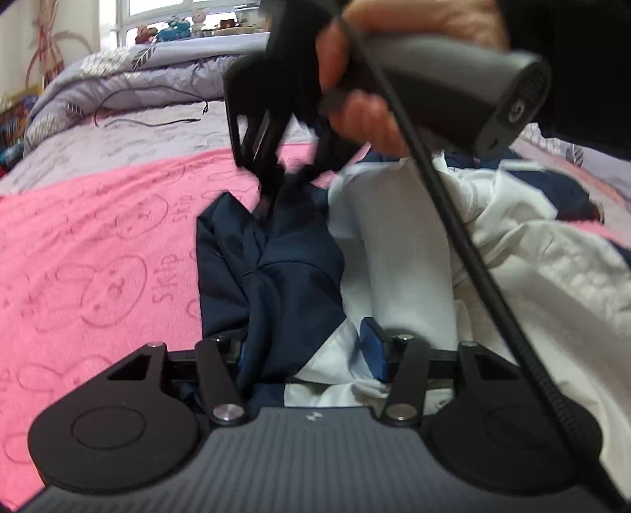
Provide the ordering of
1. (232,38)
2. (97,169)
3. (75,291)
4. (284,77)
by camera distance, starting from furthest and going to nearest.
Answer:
(232,38) > (97,169) > (75,291) > (284,77)

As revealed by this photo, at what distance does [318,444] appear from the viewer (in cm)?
5.0

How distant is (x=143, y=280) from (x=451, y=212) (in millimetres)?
216

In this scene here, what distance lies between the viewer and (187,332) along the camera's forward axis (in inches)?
6.61

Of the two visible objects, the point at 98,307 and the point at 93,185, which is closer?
the point at 98,307

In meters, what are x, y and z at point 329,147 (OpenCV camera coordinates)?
(0.009, -0.078, 0.203)

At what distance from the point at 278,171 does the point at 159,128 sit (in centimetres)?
52.5

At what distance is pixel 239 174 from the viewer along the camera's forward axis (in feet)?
1.157

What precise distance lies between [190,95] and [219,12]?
2.189 metres

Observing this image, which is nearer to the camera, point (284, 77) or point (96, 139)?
point (284, 77)

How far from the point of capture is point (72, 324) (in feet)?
0.504

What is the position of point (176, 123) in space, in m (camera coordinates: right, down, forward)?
(-0.325, -0.307, 0.576)

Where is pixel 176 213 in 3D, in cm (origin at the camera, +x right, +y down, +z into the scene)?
(-14.4, -4.4, 27.4)

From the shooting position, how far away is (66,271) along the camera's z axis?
0.631 ft

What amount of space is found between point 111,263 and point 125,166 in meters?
0.277

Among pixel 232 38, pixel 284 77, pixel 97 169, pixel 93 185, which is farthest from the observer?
pixel 232 38

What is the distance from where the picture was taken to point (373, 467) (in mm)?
43

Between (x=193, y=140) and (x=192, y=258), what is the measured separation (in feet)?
1.177

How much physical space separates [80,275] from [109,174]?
0.799 ft

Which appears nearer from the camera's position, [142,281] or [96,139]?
[142,281]

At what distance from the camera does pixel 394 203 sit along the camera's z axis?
146mm

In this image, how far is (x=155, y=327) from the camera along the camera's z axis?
16.7 cm

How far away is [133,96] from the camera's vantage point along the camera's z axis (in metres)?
0.673
